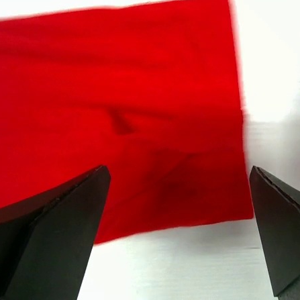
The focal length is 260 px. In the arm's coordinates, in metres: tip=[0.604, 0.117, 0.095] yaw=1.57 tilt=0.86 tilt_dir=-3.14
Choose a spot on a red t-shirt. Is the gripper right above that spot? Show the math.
Red t-shirt: pixel (109, 92)
Where the gripper would land: (183, 160)
Gap right in the image ≈ -0.062 m
Gap up in the image ≈ 0.057 m
Image right, in the arm's axes = (cos(yaw), sin(yaw)) = (cos(1.57), sin(1.57)) = (0.001, 1.000)
Image up, in the arm's axes = (-sin(yaw), cos(yaw)) = (-1.000, 0.001)
Move = gap right × image right + gap up × image up = -0.062 × (0.001, 1.000) + 0.057 × (-1.000, 0.001) = (-0.057, -0.062) m
Target = tip + move = (0.604, 0.117) + (-0.057, -0.062) = (0.547, 0.055) m
Distance to move = √((-0.057)² + (-0.062)²) = 0.084 m
Lined up (within 0.02 m)? 0.084 ≥ 0.02, so no
